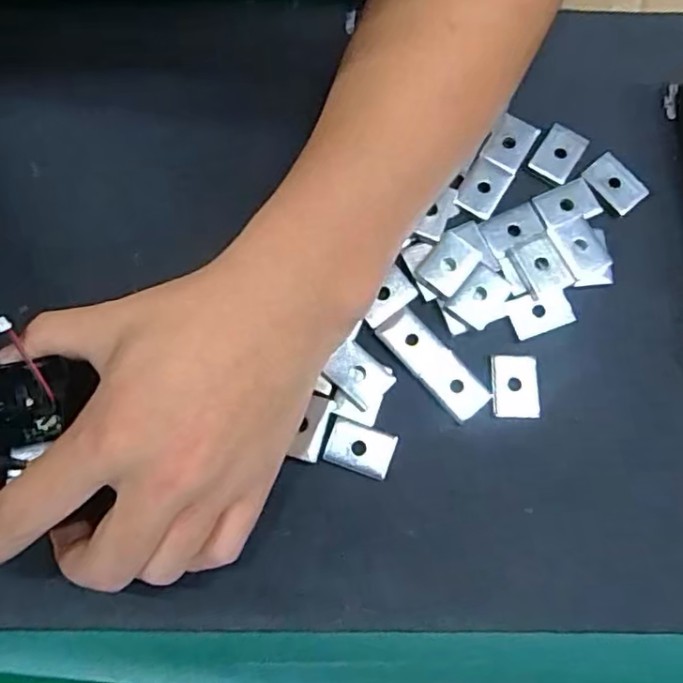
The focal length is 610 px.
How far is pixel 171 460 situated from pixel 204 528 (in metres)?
0.037

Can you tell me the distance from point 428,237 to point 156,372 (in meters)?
0.140

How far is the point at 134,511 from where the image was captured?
0.693 feet

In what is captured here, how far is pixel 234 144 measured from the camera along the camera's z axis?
311mm

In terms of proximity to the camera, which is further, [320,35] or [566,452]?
[320,35]

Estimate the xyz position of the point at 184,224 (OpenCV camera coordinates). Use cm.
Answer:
(-7.7, -5.7, 29.9)

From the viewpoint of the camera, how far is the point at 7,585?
24.8 centimetres

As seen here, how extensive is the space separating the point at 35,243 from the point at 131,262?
47 millimetres

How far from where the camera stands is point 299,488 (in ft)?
0.851

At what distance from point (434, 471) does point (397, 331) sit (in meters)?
0.063

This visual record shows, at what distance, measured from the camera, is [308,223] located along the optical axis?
22.2cm

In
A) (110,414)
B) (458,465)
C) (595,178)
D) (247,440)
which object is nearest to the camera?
(110,414)

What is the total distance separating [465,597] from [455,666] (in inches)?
1.06

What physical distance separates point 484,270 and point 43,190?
0.215 m

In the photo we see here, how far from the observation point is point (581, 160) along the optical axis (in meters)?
0.300

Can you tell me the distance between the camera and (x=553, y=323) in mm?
276

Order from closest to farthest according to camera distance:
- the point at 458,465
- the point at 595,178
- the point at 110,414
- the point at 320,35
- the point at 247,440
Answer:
the point at 110,414 → the point at 247,440 → the point at 458,465 → the point at 595,178 → the point at 320,35

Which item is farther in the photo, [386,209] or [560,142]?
[560,142]

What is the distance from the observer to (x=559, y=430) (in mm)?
267

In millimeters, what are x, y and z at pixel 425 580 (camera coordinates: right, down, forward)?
(35, 99, 252)

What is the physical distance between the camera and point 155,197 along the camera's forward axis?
0.299 metres

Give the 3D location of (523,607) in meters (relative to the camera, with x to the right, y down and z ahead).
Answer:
(0.075, 0.109, 0.251)

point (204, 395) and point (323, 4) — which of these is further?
point (323, 4)
